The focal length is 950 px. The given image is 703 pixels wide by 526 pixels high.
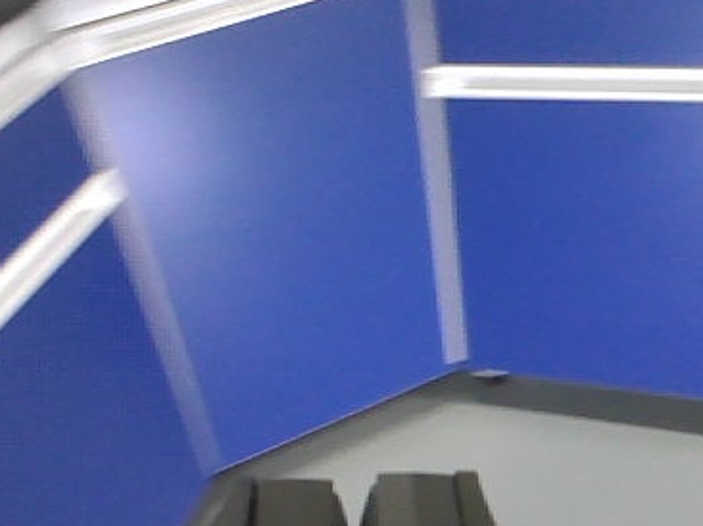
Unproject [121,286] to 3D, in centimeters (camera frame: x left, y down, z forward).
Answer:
(24.6, 2.6, 102.1)

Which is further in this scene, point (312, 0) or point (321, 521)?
point (312, 0)

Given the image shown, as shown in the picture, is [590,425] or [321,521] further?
[590,425]

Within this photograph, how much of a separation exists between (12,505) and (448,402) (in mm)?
733

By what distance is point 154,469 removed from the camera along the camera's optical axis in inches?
43.26

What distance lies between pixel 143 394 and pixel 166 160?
0.267 metres

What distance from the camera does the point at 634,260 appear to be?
1167 millimetres

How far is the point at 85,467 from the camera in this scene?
95.8 cm

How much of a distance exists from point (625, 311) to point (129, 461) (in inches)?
25.26

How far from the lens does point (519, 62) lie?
3.519ft

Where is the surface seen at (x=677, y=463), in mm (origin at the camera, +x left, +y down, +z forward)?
(-437, 270, 1264)

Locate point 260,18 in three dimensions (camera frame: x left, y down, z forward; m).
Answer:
(0.093, -0.251, 0.987)

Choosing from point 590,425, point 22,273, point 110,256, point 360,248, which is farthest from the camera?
point 590,425

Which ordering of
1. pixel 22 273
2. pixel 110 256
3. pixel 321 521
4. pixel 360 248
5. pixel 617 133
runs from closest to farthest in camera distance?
pixel 321 521 → pixel 22 273 → pixel 110 256 → pixel 617 133 → pixel 360 248

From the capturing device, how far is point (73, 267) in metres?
0.930

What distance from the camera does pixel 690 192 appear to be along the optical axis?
3.577 feet

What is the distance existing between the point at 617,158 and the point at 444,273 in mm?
288

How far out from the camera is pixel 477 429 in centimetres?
136.9

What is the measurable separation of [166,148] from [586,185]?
1.612 feet

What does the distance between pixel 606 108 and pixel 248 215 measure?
421 mm

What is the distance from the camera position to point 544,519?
1224 mm

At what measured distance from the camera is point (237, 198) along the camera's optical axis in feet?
3.547

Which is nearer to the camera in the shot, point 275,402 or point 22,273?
point 22,273
